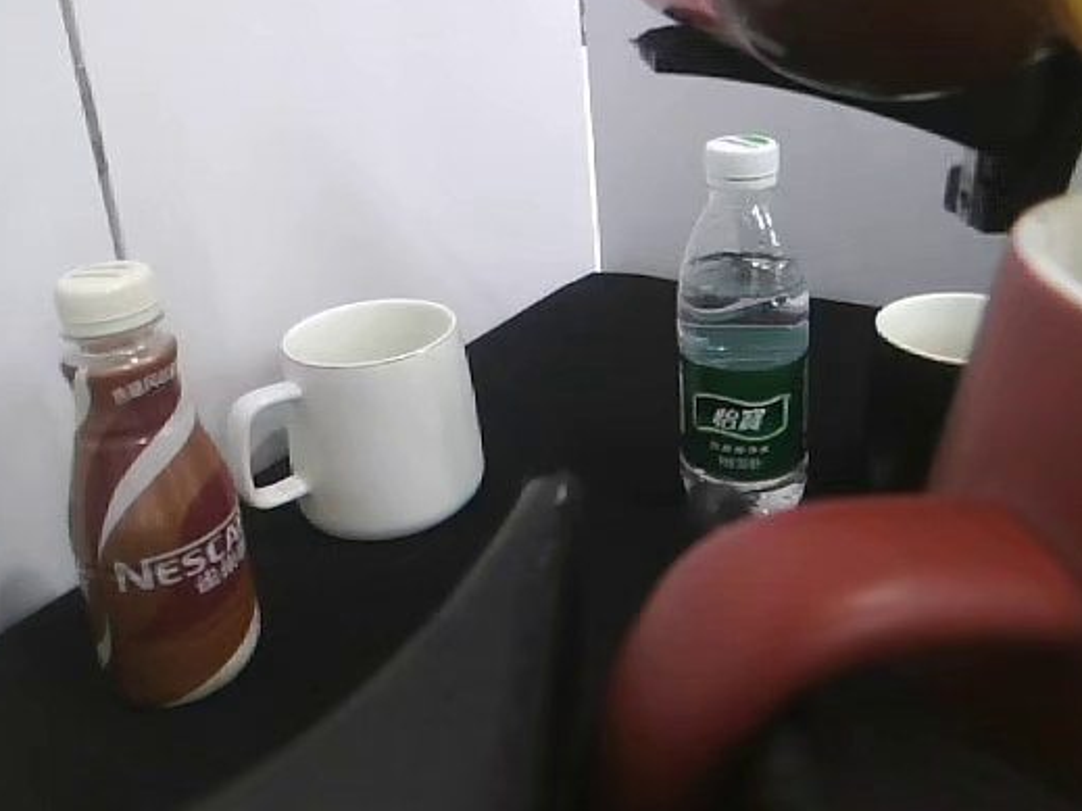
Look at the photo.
How much does the Nescafe bottle measure along its longest side?
About 16.3 cm

At what distance from the camera does the Nescafe bottle appear?
About 36.0 cm

What's the camera's distance to the white mug?
About 46.4 cm

